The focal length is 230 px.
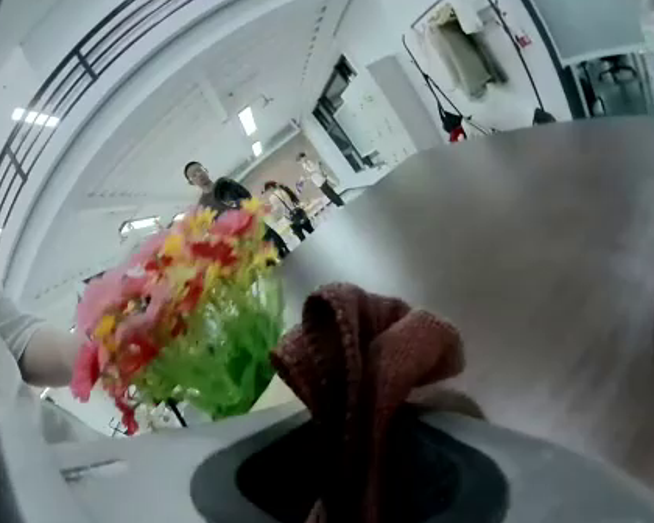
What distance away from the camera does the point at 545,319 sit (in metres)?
0.113

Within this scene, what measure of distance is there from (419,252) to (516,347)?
0.179 metres

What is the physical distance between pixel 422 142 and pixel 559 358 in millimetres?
3114

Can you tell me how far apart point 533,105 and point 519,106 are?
0.135 meters

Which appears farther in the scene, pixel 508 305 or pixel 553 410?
pixel 508 305

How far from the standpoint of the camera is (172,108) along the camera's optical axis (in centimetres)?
234.1

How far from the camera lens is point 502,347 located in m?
0.124

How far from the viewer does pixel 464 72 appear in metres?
1.347

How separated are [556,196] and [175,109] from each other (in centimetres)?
355.9

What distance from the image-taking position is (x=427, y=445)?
6.6 centimetres

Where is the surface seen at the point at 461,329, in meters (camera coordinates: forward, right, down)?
(0.159, 0.104, 0.052)

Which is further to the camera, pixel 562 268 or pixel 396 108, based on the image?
pixel 396 108

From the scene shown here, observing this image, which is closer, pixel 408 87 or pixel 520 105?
pixel 520 105

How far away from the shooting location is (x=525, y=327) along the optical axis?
0.396 feet

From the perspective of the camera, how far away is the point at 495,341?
5.13 inches

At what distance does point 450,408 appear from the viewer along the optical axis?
0.388ft

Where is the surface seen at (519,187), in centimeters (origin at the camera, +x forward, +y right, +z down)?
(23.6, 23.9, -9.9)

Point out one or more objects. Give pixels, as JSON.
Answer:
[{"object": "flowers", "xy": [173, 310]}, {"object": "crumpled red-brown cloth", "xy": [360, 347]}]
